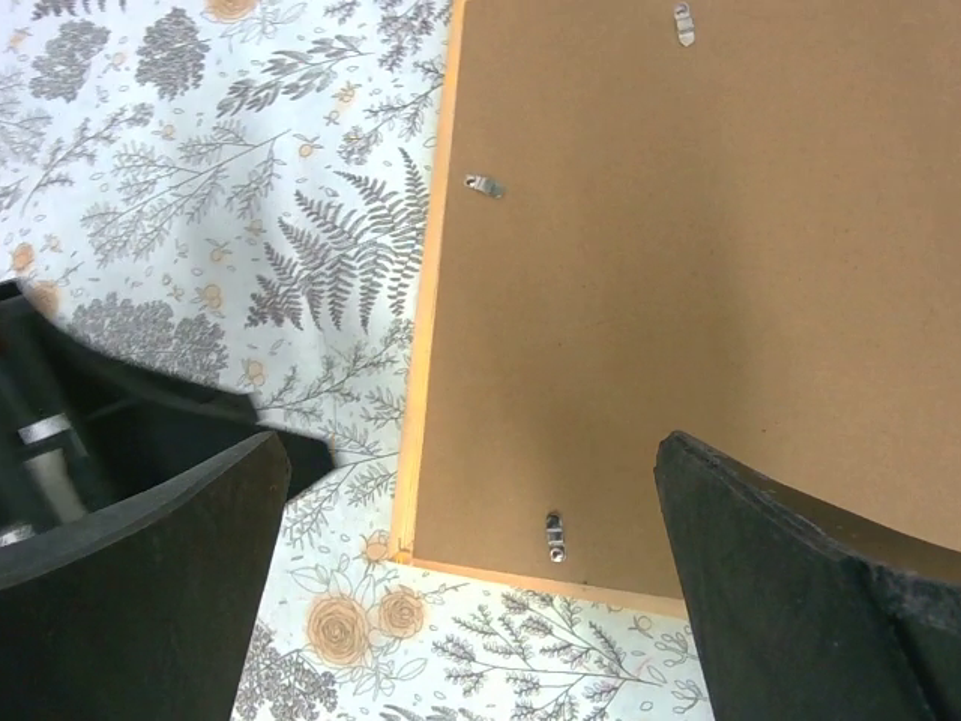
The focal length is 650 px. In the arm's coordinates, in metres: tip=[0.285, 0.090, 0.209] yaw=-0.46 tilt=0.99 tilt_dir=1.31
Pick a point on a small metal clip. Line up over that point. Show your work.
Small metal clip: at (553, 517)
Where the gripper would land: (579, 433)
Error right in the image: about -0.014 m
Error up in the image: about -0.042 m
Image right, in the arm's axes = (cos(yaw), sin(yaw)) = (cos(-0.46), sin(-0.46)) = (0.896, -0.444)
Image up, in the arm's axes = (-sin(yaw), cos(yaw)) = (0.444, 0.896)
Move = error right * image right + error up * image up = -0.014 * (0.896, -0.444) + (-0.042) * (0.444, 0.896) = (-0.031, -0.031) m
New position = tip + move = (0.285, 0.090) + (-0.031, -0.031) = (0.254, 0.059) m
Length of the move = sqrt((-0.031)^2 + (-0.031)^2) = 0.044 m
Lined up before the move (within 0.02 m)? 0.044 >= 0.02, so no
